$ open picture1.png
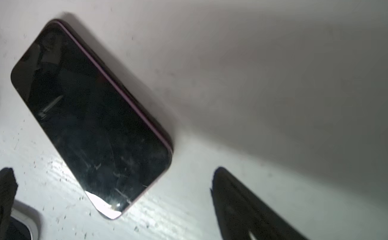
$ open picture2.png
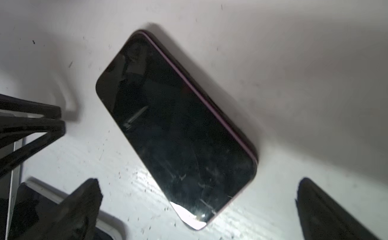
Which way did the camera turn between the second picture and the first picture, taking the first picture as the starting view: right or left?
left
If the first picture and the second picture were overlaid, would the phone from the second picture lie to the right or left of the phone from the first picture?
right
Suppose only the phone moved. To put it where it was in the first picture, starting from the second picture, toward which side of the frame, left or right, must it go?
left
